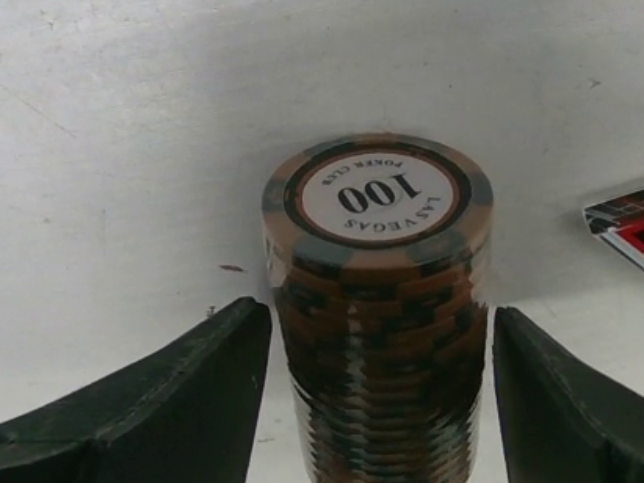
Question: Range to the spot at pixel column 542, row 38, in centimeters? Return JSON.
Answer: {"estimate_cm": 11.8}

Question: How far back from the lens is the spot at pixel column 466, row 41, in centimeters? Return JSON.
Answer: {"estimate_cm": 12.0}

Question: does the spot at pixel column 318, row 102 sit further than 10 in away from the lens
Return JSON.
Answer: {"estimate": false}

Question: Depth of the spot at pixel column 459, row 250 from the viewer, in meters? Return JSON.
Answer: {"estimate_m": 0.104}

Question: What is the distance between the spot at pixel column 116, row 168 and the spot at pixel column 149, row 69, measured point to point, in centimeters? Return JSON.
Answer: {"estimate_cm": 2.3}

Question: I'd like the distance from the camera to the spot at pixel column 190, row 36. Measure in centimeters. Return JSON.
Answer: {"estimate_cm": 12.3}

